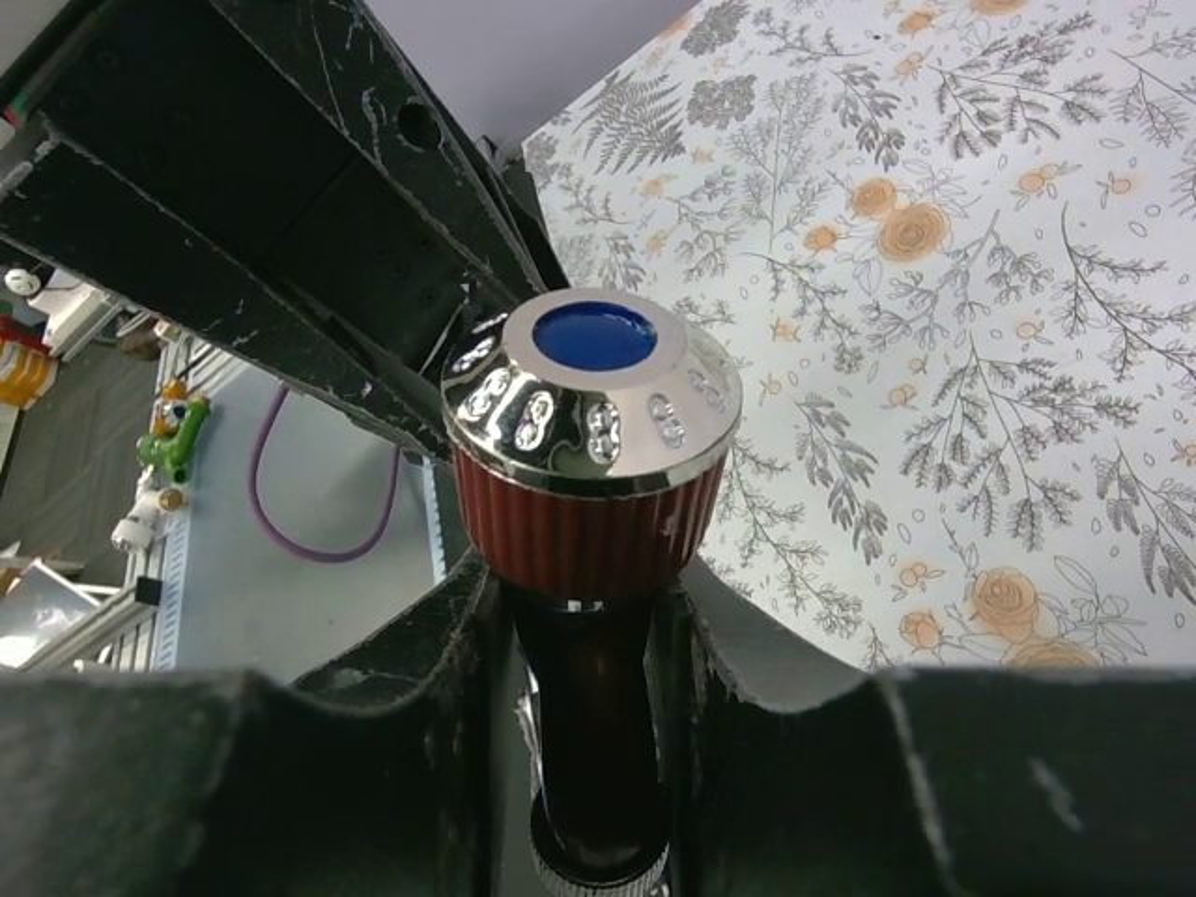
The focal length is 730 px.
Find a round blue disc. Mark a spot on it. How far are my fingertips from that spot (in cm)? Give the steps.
Where the fingertips would meet: pixel (584, 537), depth ≈ 14.9 cm
Round blue disc: pixel (583, 335), depth ≈ 9.4 cm
Forward = object depth − fingertip depth = 9.4 − 14.9 = -5.5 cm
Right of the fingertips ≈ 0.1 cm
Down from the fingertips ≈ -3.2 cm
Distance = √(forward² + right² + down²) = √((-5.5)² + 0.1² + (-3.2)²) = 6.4 cm
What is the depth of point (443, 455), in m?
0.160
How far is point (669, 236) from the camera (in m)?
0.547
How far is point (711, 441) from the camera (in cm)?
8.6
